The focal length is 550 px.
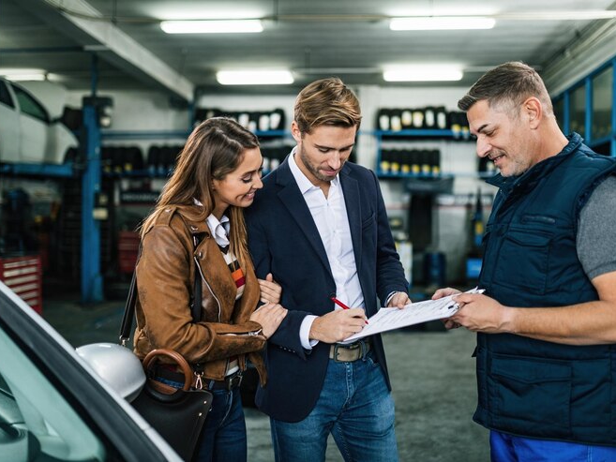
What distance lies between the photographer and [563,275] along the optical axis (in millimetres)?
1300

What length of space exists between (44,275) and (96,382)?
12239 millimetres

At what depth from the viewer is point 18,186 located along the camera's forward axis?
13.2 metres

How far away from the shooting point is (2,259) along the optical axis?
6145mm

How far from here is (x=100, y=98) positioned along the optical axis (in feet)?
27.5

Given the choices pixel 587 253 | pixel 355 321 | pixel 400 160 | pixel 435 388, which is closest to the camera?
pixel 587 253

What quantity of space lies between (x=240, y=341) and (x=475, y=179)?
10684 mm

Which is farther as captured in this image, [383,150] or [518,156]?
[383,150]

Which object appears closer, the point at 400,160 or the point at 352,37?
the point at 352,37

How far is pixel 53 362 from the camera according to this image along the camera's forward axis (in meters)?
0.95

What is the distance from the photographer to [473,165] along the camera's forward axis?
11.3 metres

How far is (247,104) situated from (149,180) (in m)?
2.66

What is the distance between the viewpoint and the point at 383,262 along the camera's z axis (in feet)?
6.51

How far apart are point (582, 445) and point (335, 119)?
1081 millimetres

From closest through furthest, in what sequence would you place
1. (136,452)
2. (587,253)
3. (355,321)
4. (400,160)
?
(136,452) → (587,253) → (355,321) → (400,160)

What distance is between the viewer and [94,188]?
28.5 feet

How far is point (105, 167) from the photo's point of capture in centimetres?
1088

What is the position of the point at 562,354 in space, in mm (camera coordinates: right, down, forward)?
(620, 302, 1322)

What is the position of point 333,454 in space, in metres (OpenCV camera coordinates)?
(0.16, 1.40, 3.42)

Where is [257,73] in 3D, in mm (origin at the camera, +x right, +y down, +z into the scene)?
(-883, -2753, 9603)

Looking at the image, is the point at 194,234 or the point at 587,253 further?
the point at 194,234

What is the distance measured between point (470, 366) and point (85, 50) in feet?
21.4

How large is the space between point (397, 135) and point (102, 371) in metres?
10.2
